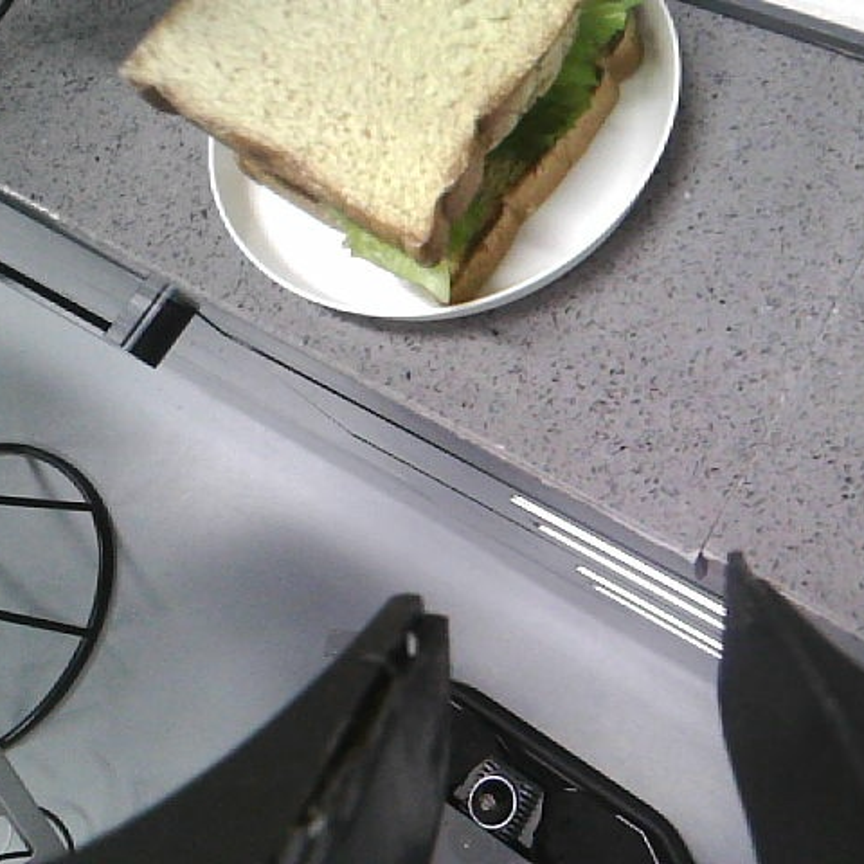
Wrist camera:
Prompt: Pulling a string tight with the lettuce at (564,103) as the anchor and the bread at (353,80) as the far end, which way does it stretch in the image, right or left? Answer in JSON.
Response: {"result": "left"}

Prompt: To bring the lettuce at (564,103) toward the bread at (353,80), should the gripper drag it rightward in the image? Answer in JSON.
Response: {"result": "no"}

